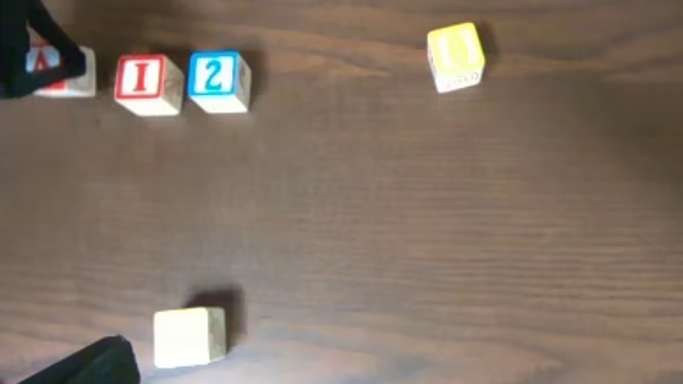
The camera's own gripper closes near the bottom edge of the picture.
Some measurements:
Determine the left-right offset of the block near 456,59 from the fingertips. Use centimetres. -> 2.9 cm to the right
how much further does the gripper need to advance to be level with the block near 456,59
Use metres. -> 0.277 m
